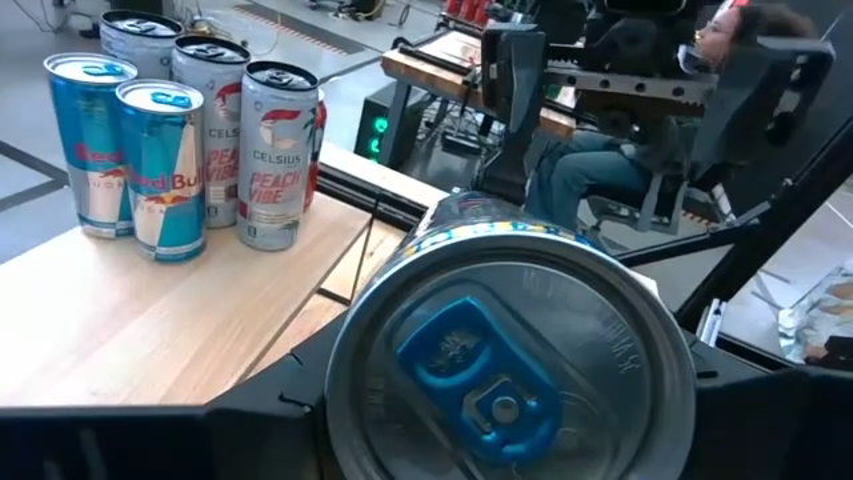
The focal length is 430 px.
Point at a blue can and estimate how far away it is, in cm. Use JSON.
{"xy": [87, 74], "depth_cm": 28.8}
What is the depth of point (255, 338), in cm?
32.3
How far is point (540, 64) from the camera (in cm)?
25.5
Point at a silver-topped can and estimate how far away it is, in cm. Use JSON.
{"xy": [280, 86], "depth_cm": 31.5}
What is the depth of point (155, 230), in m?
0.329
